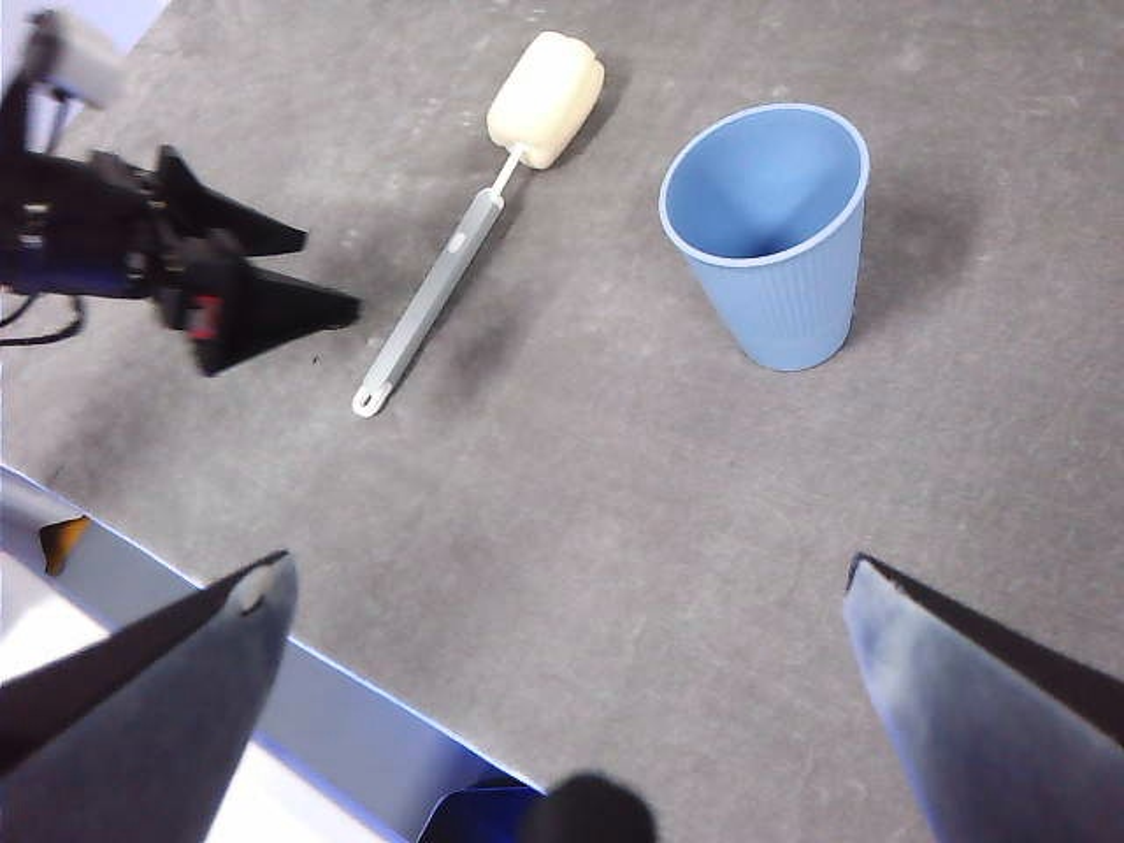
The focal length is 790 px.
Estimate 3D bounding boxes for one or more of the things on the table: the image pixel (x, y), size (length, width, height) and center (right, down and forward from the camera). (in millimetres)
- blue plastic cup: [764, 206]; [84, 81, 110]; [99, -74, 357] mm

